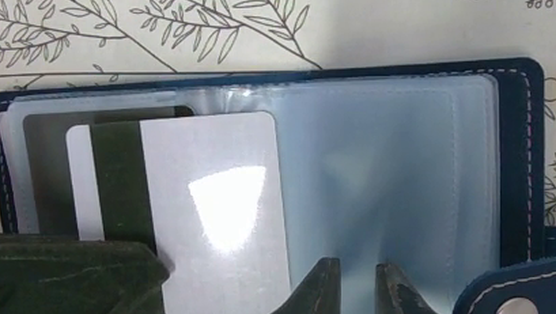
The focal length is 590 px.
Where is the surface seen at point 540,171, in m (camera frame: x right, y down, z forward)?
(0.060, 0.003, 0.129)

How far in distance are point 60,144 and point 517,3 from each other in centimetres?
13.0

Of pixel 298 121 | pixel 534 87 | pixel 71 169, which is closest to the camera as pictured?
pixel 534 87

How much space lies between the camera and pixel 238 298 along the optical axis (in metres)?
0.161

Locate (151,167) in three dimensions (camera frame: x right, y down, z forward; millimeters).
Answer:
(-33, 3, 162)

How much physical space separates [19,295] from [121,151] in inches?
1.72

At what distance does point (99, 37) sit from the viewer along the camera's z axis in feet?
0.586

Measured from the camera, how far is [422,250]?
139 millimetres

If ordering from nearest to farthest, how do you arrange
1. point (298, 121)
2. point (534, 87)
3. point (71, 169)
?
point (534, 87)
point (298, 121)
point (71, 169)

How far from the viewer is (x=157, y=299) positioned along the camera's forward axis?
0.551 feet

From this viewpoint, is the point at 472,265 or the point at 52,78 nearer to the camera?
the point at 472,265

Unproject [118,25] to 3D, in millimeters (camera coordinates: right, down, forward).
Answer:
(-44, -37, 176)

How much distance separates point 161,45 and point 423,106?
0.077 m

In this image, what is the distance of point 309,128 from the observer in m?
0.151

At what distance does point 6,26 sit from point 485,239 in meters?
0.153

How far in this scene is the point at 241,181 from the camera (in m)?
0.157

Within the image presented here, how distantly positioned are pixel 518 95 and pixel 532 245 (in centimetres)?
3.5

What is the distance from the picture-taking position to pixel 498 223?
0.131 metres

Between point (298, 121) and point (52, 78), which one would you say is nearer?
point (298, 121)

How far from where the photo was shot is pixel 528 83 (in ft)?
0.423

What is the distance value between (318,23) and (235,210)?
0.174 ft

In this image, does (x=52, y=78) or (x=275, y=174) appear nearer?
(x=275, y=174)

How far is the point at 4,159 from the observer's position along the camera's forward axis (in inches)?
7.43
